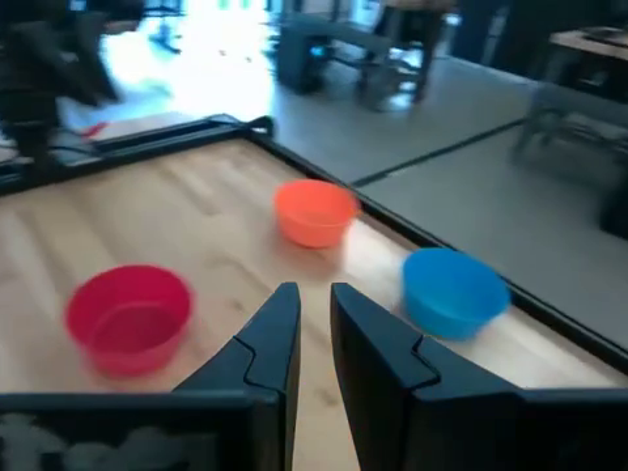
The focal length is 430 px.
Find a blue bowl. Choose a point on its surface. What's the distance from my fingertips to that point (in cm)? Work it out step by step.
Where the fingertips would meet: pixel (325, 305), depth: about 10.9 cm
Blue bowl: pixel (455, 295), depth: about 51.8 cm
Forward = object depth - fingertip depth = 51.8 - 10.9 = 40.9 cm
Right of the fingertips: about 19.9 cm
Down from the fingertips: about 5.7 cm
Straight-line distance = sqrt(forward^2 + right^2 + down^2) = sqrt(40.9^2 + 19.9^2 + 5.7^2) = 45.8 cm
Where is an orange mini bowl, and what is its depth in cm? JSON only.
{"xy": [315, 207], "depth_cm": 64.0}
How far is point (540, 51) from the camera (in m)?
4.02
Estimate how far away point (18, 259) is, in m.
0.51
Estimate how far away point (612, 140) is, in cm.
268.1
